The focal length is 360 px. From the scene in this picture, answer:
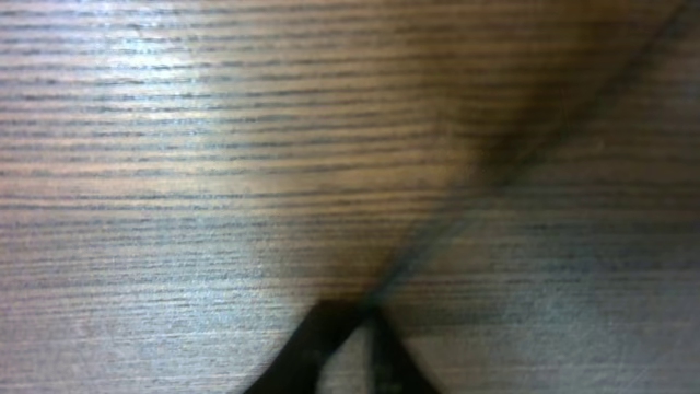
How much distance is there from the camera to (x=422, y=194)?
87mm

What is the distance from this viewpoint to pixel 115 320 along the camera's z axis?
99mm

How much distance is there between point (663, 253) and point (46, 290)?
16.6 cm

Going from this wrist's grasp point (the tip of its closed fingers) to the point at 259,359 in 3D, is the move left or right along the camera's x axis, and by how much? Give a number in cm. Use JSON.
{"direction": "left", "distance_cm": 2.6}

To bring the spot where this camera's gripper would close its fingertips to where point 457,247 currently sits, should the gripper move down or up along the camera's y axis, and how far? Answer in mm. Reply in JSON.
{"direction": "up", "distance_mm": 21}

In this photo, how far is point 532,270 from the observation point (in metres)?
0.094

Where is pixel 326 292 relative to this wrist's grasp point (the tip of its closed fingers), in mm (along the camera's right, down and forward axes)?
(-6, -8, 1)

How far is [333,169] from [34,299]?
0.298 ft

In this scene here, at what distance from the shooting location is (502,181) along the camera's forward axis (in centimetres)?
8.6

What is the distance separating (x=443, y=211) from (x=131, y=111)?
0.255 feet

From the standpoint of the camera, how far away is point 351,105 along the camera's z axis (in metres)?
0.081

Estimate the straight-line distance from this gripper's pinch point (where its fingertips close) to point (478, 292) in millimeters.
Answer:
37

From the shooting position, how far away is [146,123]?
82 millimetres

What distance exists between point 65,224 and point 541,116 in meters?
0.121

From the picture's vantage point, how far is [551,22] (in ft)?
0.248

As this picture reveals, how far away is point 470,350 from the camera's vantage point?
102mm

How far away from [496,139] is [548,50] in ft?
0.071

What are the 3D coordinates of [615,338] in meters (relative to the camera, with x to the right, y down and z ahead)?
(0.076, 0.040, 0.101)

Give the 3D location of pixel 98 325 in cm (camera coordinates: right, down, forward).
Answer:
(-7.1, 3.6, 10.0)

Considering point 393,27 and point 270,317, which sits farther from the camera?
point 270,317

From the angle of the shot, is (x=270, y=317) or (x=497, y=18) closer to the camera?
(x=497, y=18)

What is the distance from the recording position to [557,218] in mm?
89

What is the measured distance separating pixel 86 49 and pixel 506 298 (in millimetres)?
119

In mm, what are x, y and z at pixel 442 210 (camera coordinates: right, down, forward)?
(23, 3, 89)

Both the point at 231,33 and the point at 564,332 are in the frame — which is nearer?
the point at 231,33
